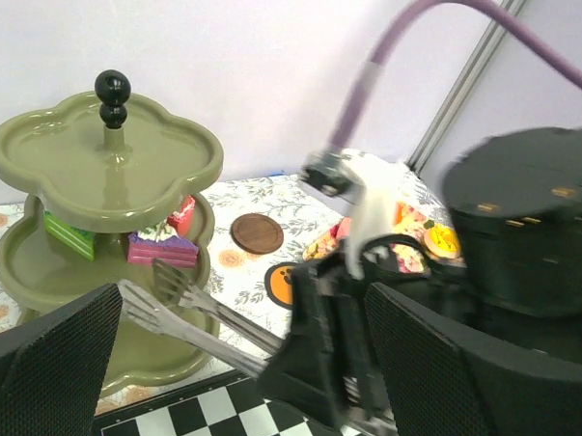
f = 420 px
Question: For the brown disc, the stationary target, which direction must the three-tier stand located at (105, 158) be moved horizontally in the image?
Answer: Right.

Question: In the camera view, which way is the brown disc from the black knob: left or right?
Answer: Right.

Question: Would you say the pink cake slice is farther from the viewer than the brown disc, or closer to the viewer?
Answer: Closer.

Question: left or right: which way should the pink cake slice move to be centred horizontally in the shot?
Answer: Right.

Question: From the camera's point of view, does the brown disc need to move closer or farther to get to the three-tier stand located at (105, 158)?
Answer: Closer.

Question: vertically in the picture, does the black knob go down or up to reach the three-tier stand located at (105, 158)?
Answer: Down.

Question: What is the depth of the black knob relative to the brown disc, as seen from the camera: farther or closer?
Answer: Closer.

